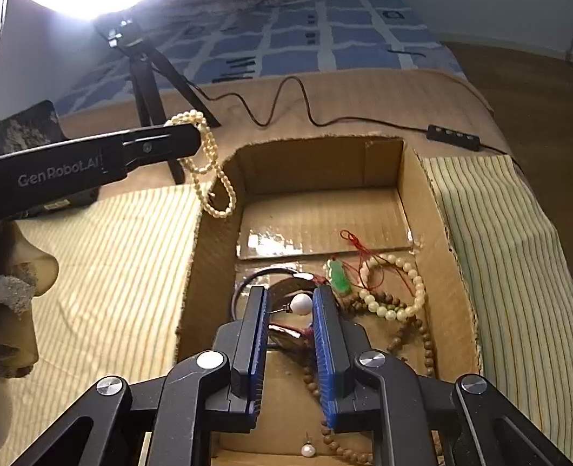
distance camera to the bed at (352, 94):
45.5 centimetres.
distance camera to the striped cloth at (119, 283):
30.0 centimetres.
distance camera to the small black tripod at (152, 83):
33.2 centimetres.
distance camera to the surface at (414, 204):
27.2 centimetres.
